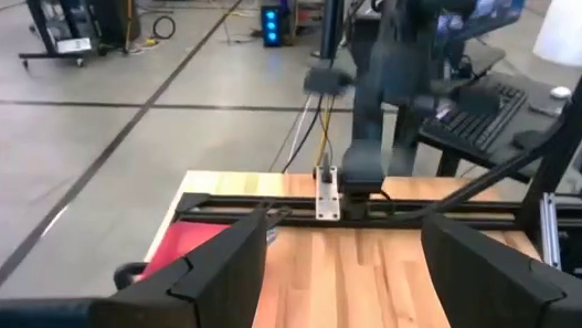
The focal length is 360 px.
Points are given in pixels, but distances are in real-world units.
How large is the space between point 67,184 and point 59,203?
0.548 feet

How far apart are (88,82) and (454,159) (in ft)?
11.561

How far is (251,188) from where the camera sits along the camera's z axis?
844 millimetres

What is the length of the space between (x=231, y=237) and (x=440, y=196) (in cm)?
81.3

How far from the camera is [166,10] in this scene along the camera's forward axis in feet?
17.204

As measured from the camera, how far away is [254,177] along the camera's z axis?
0.881 metres

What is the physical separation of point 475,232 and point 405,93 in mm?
300

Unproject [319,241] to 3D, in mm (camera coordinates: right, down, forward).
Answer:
(59, 156, 719)

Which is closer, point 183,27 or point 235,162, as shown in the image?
point 235,162

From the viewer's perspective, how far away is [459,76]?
3.475 feet

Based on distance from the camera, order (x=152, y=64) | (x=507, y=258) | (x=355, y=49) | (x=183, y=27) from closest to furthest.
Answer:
(x=507, y=258) → (x=355, y=49) → (x=152, y=64) → (x=183, y=27)

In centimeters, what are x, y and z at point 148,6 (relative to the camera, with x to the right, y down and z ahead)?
(-207.1, -230.4, 532.6)

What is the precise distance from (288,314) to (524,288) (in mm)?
579

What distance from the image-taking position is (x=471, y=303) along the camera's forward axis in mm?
77

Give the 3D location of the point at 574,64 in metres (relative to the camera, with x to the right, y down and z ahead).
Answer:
(2.875, -1.008, 3.412)

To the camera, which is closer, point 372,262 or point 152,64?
point 372,262

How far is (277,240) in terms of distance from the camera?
28.56 inches

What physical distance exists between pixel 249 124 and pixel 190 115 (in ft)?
1.678

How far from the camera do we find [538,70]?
338.3 cm

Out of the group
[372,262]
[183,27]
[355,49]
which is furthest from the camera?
[183,27]

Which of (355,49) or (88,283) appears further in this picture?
(88,283)

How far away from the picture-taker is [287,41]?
442.6cm

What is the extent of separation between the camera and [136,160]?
8.037 feet
